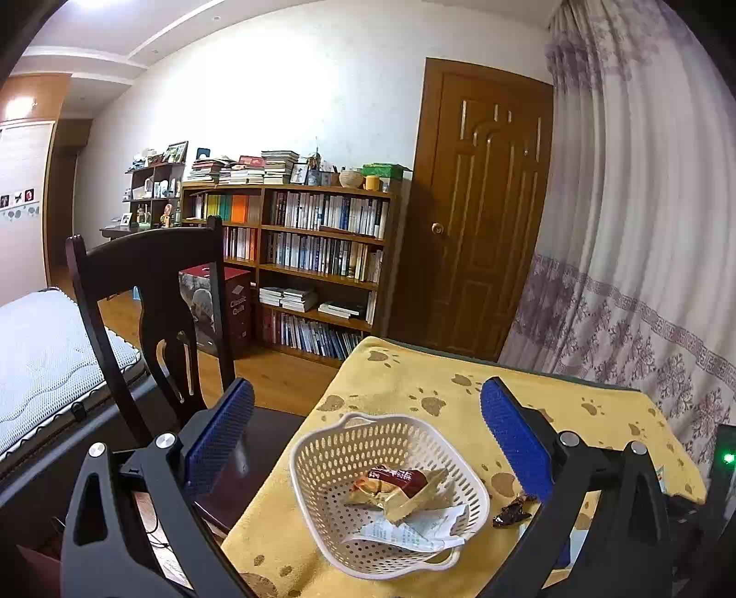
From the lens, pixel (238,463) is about 21.3 inches away.
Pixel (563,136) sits 40.3 inches from the camera.
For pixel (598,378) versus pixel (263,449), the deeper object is pixel (598,378).
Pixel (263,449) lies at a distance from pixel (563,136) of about 72.3 inches.
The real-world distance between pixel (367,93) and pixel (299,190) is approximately 31.4 inches.
